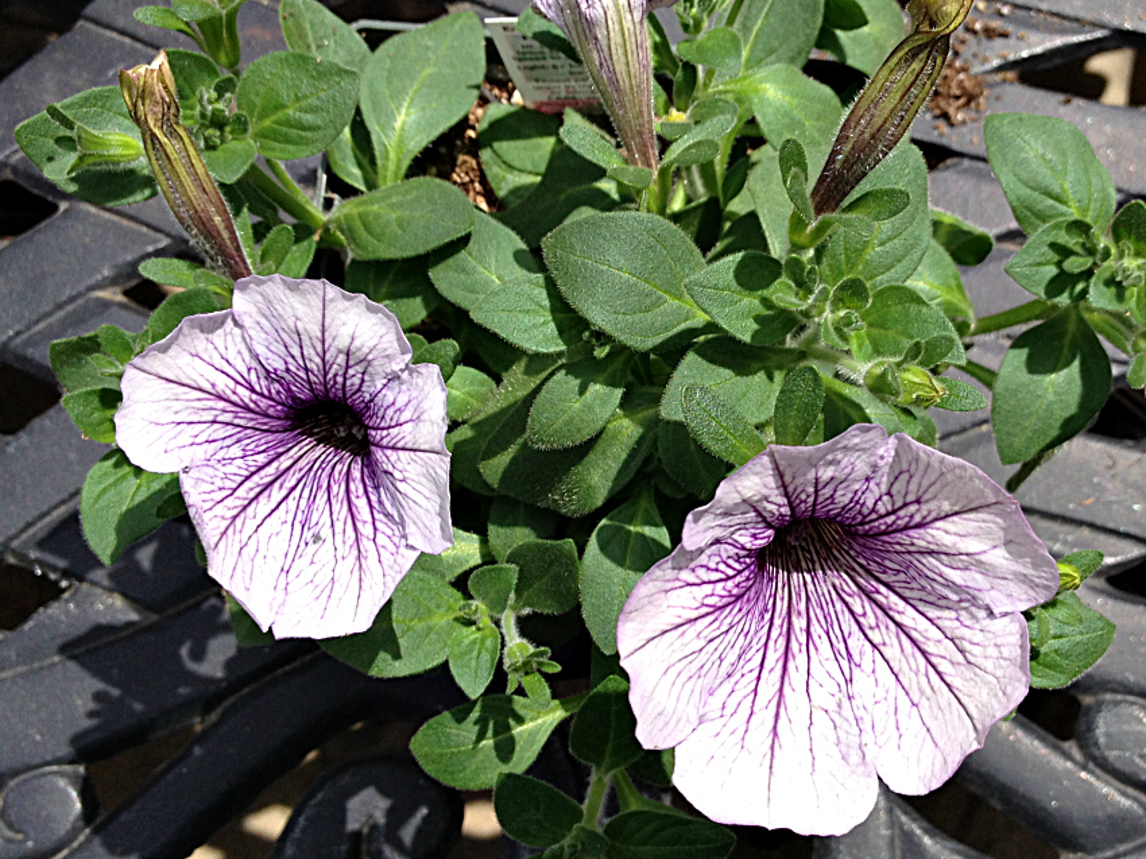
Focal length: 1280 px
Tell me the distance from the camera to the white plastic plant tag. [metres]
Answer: 0.264 m
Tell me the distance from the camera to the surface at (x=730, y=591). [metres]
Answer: 0.201 m
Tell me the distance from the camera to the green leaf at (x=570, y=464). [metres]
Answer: 0.236 m
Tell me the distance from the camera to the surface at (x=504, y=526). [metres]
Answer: 0.242 m
